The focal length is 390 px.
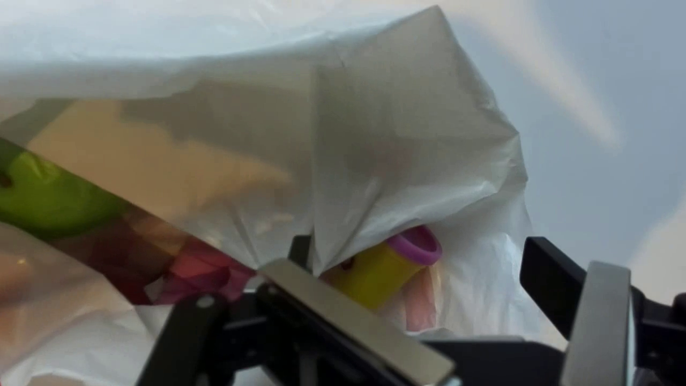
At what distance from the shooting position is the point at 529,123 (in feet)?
0.778

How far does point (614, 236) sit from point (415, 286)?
0.137 meters

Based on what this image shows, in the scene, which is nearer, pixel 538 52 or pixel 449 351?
pixel 449 351

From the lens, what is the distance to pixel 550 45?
0.738 ft

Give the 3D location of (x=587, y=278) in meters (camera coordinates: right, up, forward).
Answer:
(0.074, -0.025, 0.119)

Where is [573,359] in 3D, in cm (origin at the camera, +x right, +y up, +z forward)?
(4.6, -3.3, 7.9)

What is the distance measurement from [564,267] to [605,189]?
5.94 inches

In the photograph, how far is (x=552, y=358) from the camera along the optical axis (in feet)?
0.290

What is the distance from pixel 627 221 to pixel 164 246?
299 millimetres

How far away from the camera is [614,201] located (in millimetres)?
253

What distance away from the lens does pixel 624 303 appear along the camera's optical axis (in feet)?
0.341

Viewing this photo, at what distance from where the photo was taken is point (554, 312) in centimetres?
13.9

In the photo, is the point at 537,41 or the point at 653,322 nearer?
the point at 653,322

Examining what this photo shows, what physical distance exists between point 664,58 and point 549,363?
9.14 inches

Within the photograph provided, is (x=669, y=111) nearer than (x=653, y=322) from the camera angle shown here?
No

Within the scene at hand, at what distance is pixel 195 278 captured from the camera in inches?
9.34

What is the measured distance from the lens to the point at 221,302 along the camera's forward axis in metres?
0.102

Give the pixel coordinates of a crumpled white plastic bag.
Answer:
(418, 145)
